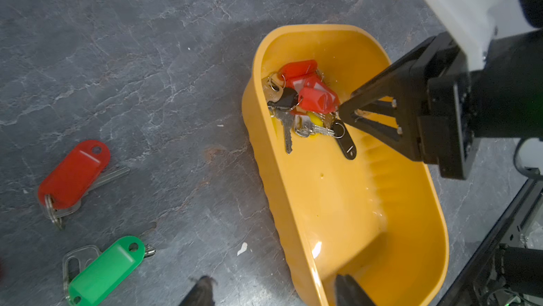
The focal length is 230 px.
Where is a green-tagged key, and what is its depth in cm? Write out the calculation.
Position in the image: (90, 287)
Endpoints: (93, 261), (117, 285)
Apparent size = √((117 - 93)² + (285 - 261)²) = 34 px
Actual size ≈ 2.2 cm
Distance from the camera = focal length × actual size / apparent size = 230 × 2.2 / 34 = 14.9 cm
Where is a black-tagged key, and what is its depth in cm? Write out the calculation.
Position in the image: (343, 138)
Endpoints: (334, 120), (353, 159)
Apparent size = √((353 - 334)² + (159 - 120)²) = 43 px
Actual size ≈ 4.9 cm
Distance from the camera = focal length × actual size / apparent size = 230 × 4.9 / 43 = 26.2 cm
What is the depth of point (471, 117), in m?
0.143
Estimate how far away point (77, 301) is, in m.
0.149
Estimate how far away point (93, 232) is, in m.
0.161
